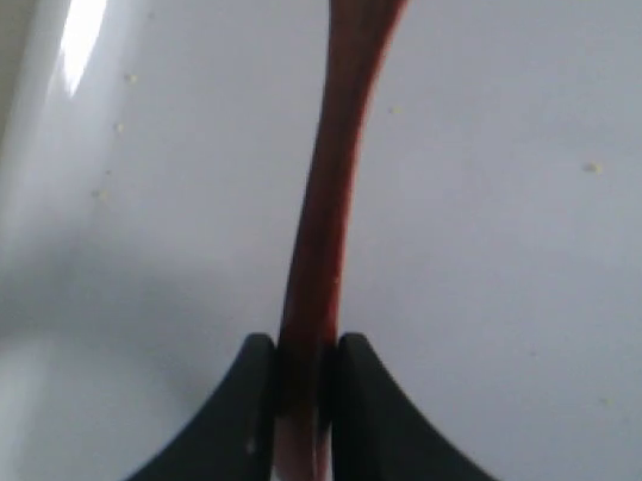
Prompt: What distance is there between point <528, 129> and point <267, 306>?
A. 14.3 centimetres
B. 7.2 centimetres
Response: B.

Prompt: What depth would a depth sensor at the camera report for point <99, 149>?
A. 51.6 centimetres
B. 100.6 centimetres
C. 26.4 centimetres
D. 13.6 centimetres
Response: D.

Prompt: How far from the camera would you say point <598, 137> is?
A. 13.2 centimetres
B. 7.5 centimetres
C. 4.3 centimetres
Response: A.

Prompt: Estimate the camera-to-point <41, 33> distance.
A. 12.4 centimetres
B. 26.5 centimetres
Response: A.

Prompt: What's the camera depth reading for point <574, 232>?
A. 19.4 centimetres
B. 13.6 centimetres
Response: B.

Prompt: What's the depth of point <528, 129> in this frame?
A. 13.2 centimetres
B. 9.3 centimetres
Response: A.

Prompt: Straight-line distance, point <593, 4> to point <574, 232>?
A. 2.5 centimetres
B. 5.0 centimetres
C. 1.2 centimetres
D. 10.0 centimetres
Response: B.

